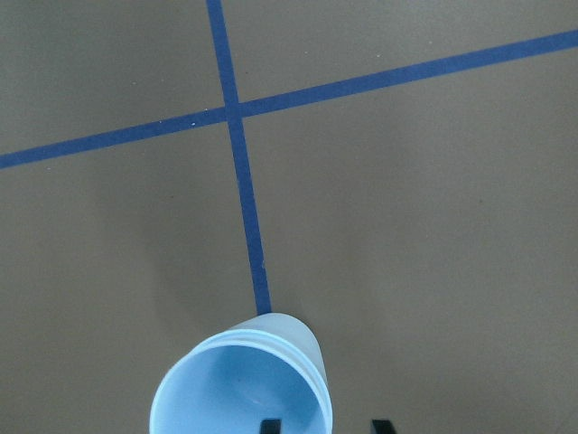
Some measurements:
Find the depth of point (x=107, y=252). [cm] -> The camera is 29cm from point (x=107, y=252).
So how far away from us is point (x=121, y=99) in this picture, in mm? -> It's about 292mm away.
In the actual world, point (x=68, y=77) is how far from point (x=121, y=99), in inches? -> Around 2in, point to point.
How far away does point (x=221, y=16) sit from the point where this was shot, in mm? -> 280mm.
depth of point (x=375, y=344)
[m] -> I'd say 0.26m.
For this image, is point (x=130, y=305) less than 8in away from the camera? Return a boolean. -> False
